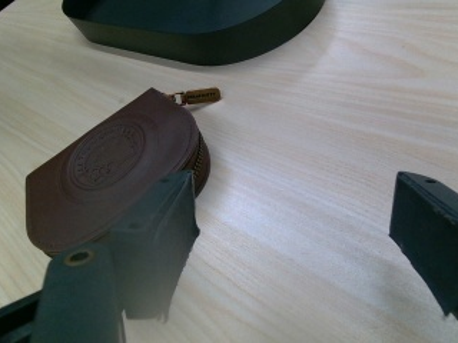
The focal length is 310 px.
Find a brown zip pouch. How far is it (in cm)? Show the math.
Position in the image: (145, 145)
Endpoints: (26, 208), (197, 131)
Apparent size = sqrt((197 - 26)^2 + (208 - 131)^2) = 188 px
Actual size ≈ 10.5 cm
Distance = focal length * actual size / apparent size = 310 * 10.5 / 188 = 17.3 cm
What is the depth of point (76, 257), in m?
0.064
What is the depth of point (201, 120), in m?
0.215
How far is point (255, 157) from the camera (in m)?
0.185
